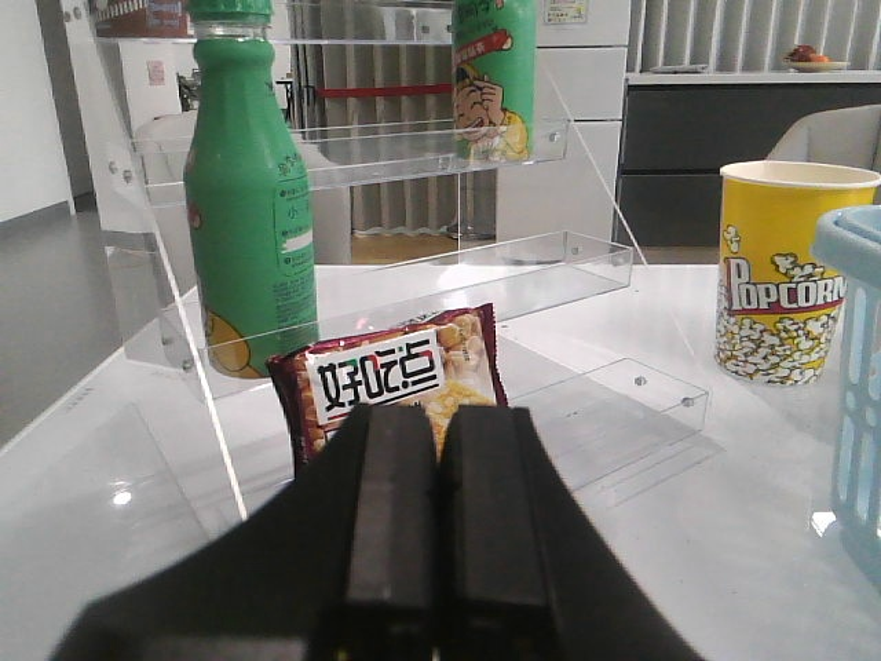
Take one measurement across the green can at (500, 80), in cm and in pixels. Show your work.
Real size: about 6.2 cm
Endpoints: (454, 80), (534, 80)
Size in the image = 534 - 454 = 80 px
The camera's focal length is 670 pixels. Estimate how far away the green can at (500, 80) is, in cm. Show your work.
Distance = focal length * real size / size in the image = 670 * 6.2 / 80 = 51.9 cm
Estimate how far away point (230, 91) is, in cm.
34.2
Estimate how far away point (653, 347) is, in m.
0.67
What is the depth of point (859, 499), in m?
0.38
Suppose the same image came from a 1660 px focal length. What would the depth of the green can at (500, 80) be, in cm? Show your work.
Distance = focal length * real size / size in the image = 1660 * 6.2 / 80 = 128.7 cm
